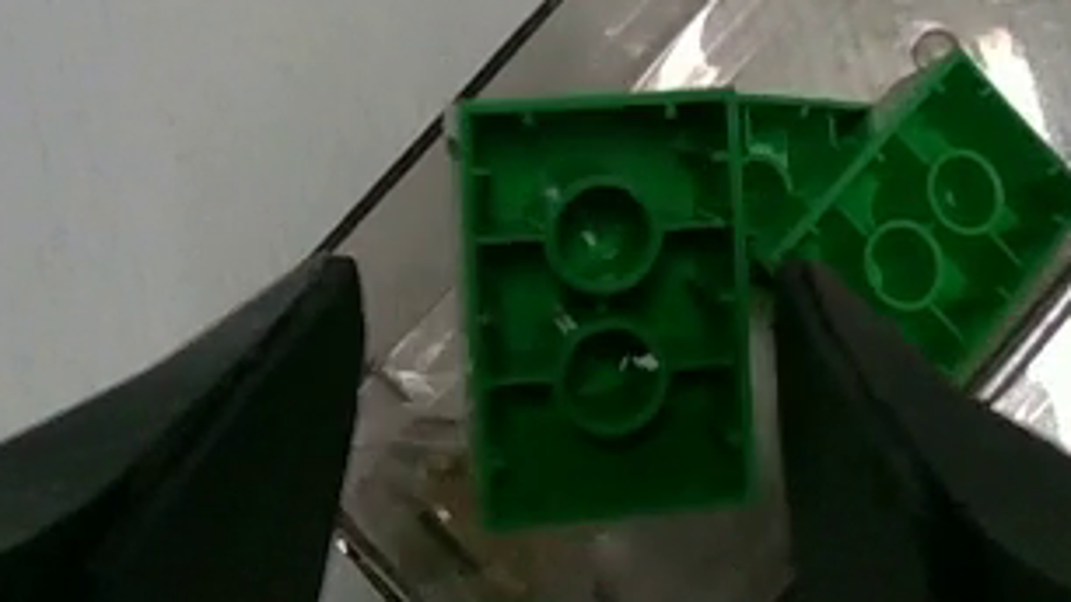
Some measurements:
[request] In the real world, how long is the small green studded plastic brick at pixel (596, 197), in cm?
[reply] 5.0
[request] Jaw opening for the small green studded plastic brick at pixel (596, 197), in cm?
[reply] 3.4
[request] What depth would a depth sensor at the camera report for the small green studded plastic brick at pixel (596, 197), in cm?
[reply] 16.5
[request] Compute the depth of the green lego at pixel (799, 145) in camera coordinates. In cm, please.
[reply] 21.7
